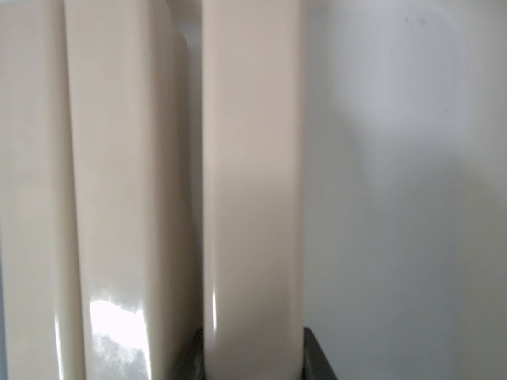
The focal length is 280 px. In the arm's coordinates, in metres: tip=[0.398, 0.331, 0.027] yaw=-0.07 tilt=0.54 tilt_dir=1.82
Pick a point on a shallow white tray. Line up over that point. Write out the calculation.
Shallow white tray: pixel (471, 70)
Spot straight below the gripper: (261, 341)
Error right in the picture ≈ 0.068 m
Error up in the picture ≈ 0.085 m
Picture right, in the arm's axes = (cos(yaw), sin(yaw)) = (cos(-0.07), sin(-0.07)) = (0.998, -0.070)
Picture up, in the arm's axes = (-sin(yaw), cos(yaw)) = (0.070, 0.998)
Move = error right × picture right + error up × picture up = 0.068 × (0.998, -0.070) + 0.085 × (0.070, 0.998) = (0.074, 0.080) m
New position = tip + move = (0.398, 0.331) + (0.074, 0.080) = (0.472, 0.411) m
Distance to move = √(0.074² + 0.080²) = 0.109 m
Lined up before the move (within 0.02 m)? 0.109 ≥ 0.02, so no
